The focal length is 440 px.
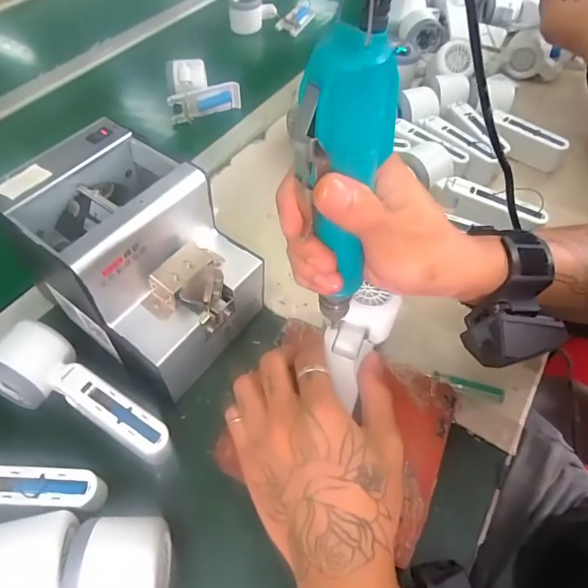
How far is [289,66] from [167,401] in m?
0.689

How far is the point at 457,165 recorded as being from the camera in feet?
1.658

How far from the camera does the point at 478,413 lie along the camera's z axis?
1.252 feet

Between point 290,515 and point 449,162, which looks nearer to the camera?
point 290,515

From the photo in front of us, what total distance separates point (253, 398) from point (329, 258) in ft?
0.362

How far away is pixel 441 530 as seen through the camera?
33.6cm

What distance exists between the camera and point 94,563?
277 mm

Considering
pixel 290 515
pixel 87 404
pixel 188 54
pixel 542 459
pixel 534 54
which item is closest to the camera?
pixel 290 515

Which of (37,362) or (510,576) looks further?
(510,576)

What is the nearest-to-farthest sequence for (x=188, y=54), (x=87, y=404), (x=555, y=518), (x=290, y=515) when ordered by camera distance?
1. (x=290, y=515)
2. (x=87, y=404)
3. (x=555, y=518)
4. (x=188, y=54)

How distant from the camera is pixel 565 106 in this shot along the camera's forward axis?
63.7cm

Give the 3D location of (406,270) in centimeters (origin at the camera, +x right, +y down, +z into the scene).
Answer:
(6.2, -1.4, 25.1)

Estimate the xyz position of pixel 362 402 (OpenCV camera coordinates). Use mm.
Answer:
(45, 72, 309)

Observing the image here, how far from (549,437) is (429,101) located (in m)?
0.410

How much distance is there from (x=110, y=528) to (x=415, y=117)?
0.526 metres

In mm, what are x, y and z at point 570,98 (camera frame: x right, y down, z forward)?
(394, -282, 644)

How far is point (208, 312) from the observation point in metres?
0.338

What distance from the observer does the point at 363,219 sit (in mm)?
214

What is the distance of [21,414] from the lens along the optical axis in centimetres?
35.5

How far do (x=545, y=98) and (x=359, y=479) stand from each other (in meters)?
0.633

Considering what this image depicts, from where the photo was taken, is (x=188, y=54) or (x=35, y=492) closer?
(x=35, y=492)

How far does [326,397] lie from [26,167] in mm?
277

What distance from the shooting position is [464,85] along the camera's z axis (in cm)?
56.7
